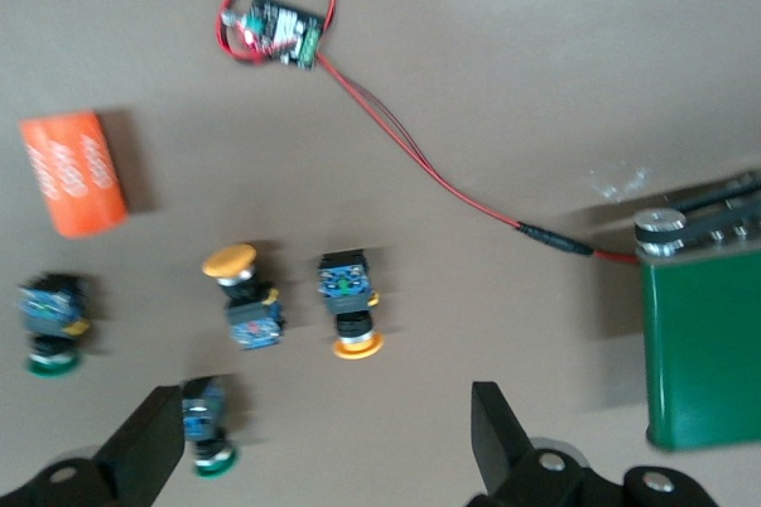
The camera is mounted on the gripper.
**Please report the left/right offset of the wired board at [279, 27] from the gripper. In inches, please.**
Left 1.7 inches

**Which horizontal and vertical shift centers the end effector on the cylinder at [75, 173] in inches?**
Left 7.2 inches; up 2.8 inches

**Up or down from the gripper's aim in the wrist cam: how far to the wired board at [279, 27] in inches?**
Up 6.6 inches

